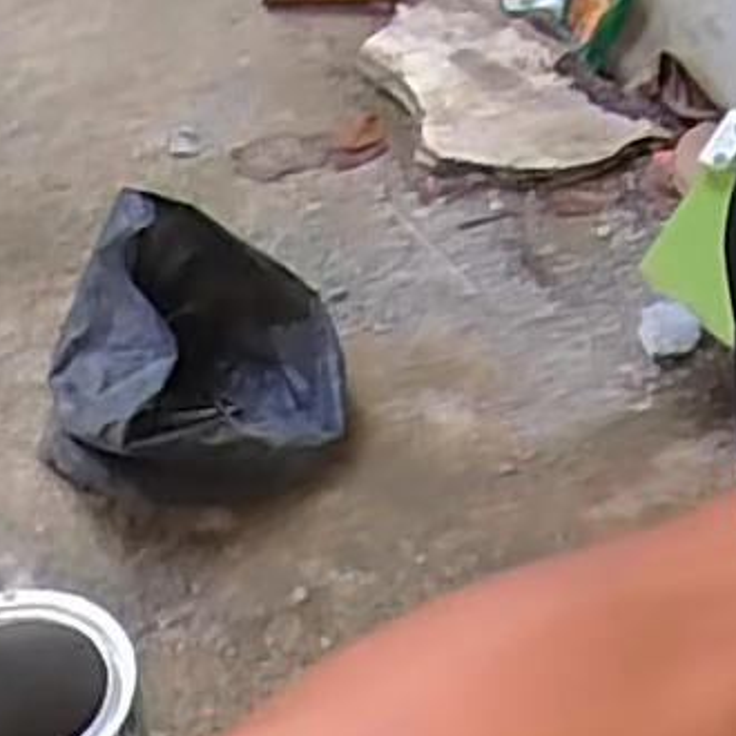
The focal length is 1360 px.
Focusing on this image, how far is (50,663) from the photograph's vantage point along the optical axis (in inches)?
26.28

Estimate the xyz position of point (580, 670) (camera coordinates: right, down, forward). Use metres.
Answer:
(0.050, 0.071, 0.313)

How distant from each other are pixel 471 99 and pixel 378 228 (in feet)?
0.607

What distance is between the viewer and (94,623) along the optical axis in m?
0.640

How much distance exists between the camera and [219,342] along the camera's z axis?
0.920 m

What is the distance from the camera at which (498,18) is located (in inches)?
51.58

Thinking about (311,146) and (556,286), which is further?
(311,146)

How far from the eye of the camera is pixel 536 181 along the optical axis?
1.117m

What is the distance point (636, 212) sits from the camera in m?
1.095

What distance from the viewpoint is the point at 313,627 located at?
0.782 metres

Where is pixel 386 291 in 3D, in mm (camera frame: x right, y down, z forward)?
(14, -57, 1012)

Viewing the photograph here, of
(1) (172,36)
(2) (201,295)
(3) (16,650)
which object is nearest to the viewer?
(3) (16,650)

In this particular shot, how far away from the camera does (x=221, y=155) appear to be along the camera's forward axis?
1.134 meters

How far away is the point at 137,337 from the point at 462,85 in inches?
19.44

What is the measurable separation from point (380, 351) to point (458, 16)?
0.473m

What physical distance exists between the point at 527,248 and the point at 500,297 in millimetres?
71

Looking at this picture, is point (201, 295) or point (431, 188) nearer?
point (201, 295)

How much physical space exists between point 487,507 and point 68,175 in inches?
18.58

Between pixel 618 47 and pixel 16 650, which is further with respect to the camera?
pixel 618 47

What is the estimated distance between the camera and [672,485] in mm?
872

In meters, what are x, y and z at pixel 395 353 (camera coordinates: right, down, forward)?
(0.020, -0.010, 0.964)

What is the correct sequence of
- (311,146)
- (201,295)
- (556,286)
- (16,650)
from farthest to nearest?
(311,146), (556,286), (201,295), (16,650)

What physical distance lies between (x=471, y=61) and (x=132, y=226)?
0.509m
